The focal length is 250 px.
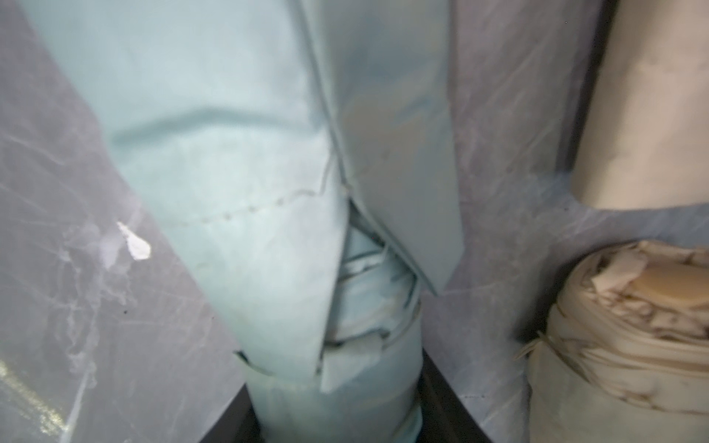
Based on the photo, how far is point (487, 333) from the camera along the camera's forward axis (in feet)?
0.392

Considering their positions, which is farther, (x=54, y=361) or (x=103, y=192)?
(x=54, y=361)

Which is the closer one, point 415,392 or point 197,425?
point 415,392

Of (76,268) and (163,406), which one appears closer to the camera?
(76,268)

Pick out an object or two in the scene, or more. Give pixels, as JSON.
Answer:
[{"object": "mint umbrella", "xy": [364, 307]}]

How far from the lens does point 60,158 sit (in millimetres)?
72

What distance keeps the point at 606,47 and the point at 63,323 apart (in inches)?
8.07

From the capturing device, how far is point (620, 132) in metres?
0.069

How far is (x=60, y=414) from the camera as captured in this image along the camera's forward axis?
0.358 ft

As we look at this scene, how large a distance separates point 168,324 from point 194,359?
0.065 ft

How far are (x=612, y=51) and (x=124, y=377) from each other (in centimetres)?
20.1

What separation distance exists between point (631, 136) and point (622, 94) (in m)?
0.011

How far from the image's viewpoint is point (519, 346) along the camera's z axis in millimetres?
126

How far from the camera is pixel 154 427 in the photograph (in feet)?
0.390

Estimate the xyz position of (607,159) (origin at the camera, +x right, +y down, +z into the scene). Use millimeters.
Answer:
(76, -16, 73)

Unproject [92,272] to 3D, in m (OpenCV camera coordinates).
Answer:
(-0.088, 0.018, 0.086)

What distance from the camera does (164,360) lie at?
10.4 centimetres

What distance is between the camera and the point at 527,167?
89 millimetres
